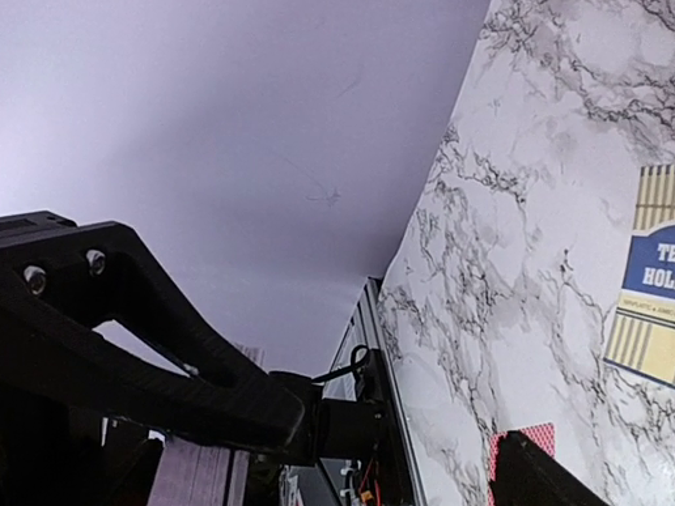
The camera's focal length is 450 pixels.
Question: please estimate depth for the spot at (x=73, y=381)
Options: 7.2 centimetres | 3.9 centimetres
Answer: 7.2 centimetres

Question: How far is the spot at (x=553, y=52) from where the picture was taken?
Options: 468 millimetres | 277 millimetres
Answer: 277 millimetres

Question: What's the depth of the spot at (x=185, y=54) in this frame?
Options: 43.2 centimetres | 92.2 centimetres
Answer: 43.2 centimetres

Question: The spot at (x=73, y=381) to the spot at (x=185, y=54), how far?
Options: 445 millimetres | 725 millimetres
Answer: 445 millimetres

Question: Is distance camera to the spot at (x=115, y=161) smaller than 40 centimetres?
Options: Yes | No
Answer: No

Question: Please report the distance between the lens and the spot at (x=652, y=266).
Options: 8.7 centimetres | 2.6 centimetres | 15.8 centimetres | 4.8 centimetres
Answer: 15.8 centimetres

